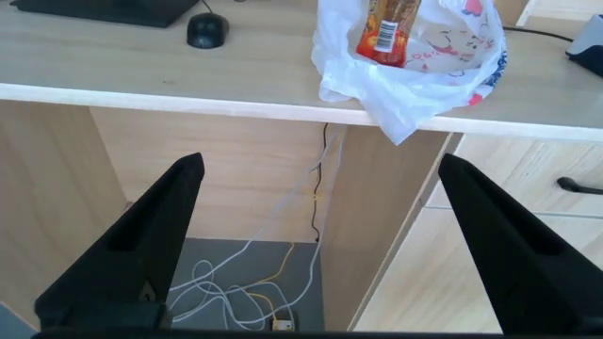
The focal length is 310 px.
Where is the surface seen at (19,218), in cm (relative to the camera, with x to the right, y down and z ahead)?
(-61.6, 9.5, 67.1)

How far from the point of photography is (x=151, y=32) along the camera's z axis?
0.46m

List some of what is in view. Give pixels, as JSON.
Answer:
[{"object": "bag", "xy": [444, 66]}]

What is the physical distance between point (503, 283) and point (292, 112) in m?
0.28

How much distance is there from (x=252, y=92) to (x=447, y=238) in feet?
1.30

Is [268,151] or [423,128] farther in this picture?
[268,151]

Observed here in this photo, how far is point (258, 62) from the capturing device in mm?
414

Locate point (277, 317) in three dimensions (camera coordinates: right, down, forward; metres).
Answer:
(-0.089, 0.511, 1.109)

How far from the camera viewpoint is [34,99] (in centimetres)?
33.0

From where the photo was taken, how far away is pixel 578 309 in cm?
6.7

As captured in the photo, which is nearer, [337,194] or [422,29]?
[422,29]

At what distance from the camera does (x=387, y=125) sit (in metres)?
0.32

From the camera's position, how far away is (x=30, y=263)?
28.12 inches

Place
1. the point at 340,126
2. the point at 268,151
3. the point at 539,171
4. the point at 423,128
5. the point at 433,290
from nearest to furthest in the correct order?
the point at 423,128 < the point at 539,171 < the point at 433,290 < the point at 340,126 < the point at 268,151

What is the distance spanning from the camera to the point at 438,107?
0.31 meters

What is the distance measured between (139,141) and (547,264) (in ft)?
3.42

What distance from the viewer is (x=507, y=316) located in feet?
0.29

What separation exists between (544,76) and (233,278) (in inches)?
43.41
